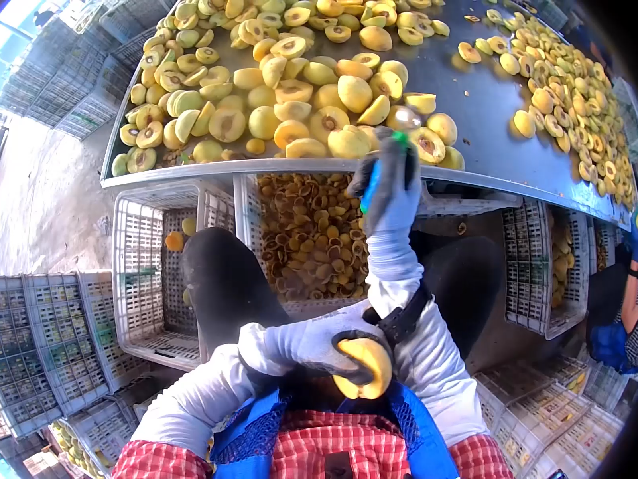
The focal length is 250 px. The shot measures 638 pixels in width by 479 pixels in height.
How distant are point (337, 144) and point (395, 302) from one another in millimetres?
253

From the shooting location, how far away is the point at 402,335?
24.8 cm

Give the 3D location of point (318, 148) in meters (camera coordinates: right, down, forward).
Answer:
(0.001, -0.145, 0.373)

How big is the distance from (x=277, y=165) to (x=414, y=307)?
0.28m

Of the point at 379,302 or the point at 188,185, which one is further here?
the point at 188,185

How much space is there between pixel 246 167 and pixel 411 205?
10.35 inches

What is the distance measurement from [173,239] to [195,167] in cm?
55.1

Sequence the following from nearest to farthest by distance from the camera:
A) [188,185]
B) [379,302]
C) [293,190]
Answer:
[379,302] < [188,185] < [293,190]

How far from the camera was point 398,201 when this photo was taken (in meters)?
0.25

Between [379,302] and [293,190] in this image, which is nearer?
[379,302]

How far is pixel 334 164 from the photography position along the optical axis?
367 millimetres

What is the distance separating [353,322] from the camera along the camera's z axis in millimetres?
265

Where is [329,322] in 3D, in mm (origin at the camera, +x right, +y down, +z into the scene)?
(13, 94, 267)

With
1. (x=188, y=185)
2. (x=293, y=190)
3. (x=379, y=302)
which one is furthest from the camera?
(x=293, y=190)

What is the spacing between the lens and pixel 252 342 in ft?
0.86

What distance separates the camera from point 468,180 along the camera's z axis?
352 millimetres

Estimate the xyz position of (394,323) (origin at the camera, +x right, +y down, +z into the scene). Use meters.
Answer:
(0.085, 0.091, 0.250)

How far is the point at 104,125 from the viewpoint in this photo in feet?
3.05

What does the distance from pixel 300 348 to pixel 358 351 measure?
0.06 metres

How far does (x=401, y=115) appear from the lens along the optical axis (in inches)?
8.65

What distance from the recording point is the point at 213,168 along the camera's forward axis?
38.8 cm

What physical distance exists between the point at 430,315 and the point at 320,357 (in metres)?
0.13
